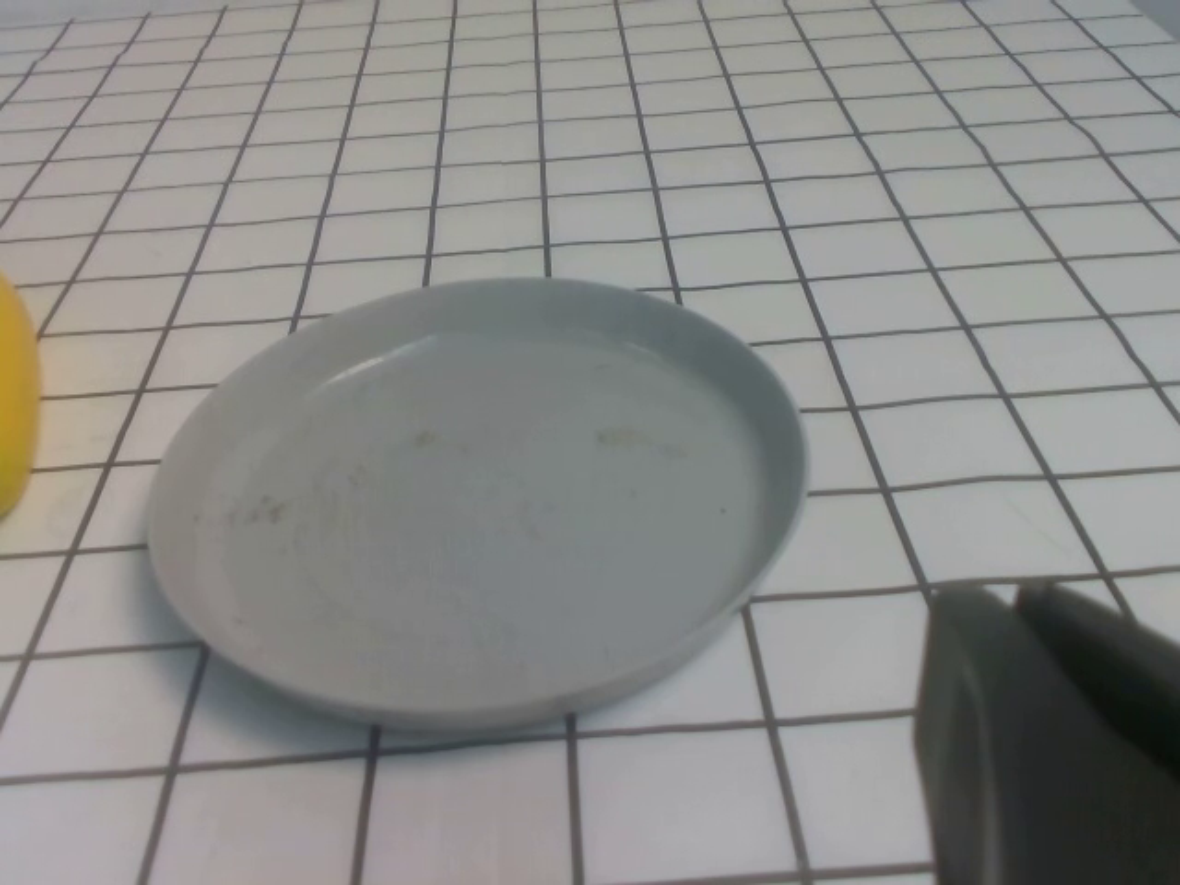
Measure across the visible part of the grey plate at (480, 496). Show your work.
Physical size ≈ 18.5 cm
Edges: (148, 504), (802, 504)
Size in the image = 802 - 148 = 654 px
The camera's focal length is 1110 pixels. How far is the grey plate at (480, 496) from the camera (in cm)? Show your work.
Distance from the camera = focal length · physical size / size in the image = 1110 · 18.5 / 654 = 31.4 cm
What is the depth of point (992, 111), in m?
0.527
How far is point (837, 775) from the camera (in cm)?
25.6
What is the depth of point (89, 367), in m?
0.402
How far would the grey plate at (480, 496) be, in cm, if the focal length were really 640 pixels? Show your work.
Distance from the camera = focal length · physical size / size in the image = 640 · 18.5 / 654 = 18.1 cm
